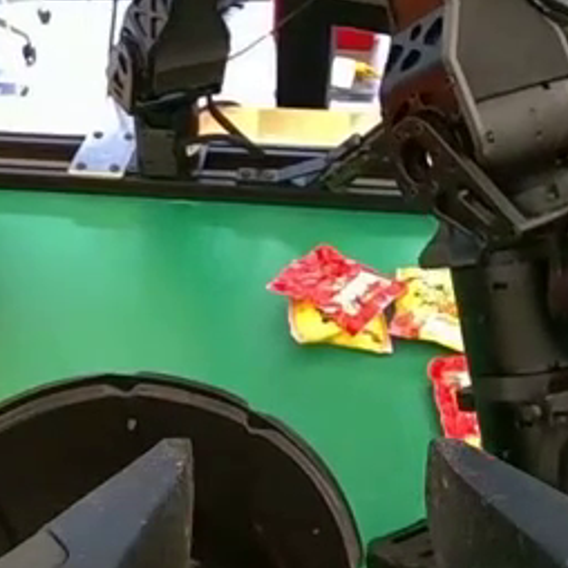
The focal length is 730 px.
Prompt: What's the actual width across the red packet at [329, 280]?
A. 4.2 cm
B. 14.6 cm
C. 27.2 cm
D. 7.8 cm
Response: D

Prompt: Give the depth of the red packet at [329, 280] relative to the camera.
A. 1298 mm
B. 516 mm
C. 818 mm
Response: B

